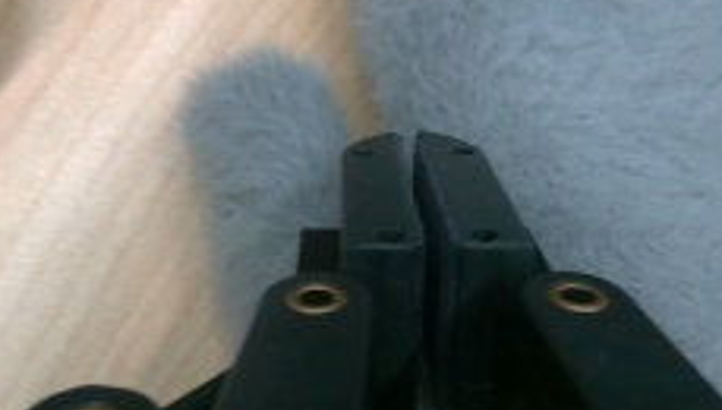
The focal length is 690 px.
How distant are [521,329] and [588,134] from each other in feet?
0.17

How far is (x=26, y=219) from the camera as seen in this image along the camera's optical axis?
0.12 metres

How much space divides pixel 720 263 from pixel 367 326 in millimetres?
66

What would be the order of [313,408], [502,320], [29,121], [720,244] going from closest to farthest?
1. [313,408]
2. [502,320]
3. [720,244]
4. [29,121]

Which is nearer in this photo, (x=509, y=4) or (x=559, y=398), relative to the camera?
(x=559, y=398)

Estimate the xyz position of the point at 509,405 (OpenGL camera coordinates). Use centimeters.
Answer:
(1.7, -2.3, -7.9)

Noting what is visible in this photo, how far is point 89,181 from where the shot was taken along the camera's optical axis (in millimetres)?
126

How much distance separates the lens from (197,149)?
0.12 metres

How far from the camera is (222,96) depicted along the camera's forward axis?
129mm

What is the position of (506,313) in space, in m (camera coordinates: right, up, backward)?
(0.017, -0.013, -0.079)

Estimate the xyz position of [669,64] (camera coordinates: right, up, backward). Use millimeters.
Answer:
(55, 25, -121)

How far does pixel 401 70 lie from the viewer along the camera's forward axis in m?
0.12

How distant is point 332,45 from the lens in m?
0.15

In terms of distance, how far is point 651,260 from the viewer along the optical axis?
0.347ft

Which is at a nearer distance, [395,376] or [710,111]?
[395,376]

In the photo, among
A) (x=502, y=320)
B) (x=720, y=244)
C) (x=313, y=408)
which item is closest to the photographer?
(x=313, y=408)

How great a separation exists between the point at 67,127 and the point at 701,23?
11.9 cm

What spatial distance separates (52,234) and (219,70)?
0.04 metres

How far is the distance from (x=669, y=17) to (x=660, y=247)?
4.6cm

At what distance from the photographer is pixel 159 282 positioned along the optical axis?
121 millimetres

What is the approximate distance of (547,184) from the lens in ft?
0.36

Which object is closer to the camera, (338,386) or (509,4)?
(338,386)

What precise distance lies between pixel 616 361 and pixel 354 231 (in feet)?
0.11
